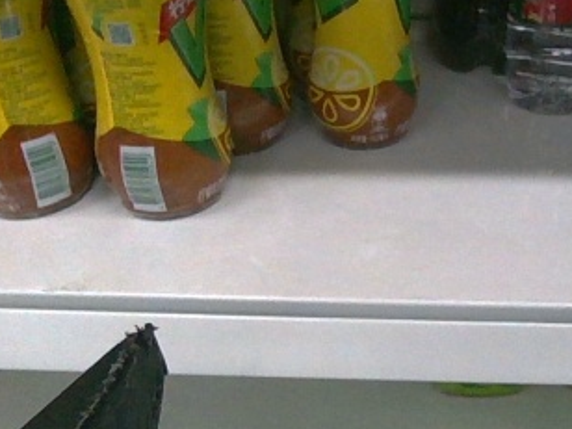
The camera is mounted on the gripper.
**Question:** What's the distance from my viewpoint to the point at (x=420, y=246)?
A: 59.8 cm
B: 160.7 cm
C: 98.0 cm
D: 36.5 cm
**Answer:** D: 36.5 cm

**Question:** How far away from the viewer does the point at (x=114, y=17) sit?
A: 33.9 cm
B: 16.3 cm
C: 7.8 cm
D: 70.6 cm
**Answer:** A: 33.9 cm

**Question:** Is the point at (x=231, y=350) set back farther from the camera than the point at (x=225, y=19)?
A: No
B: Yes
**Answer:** A: No

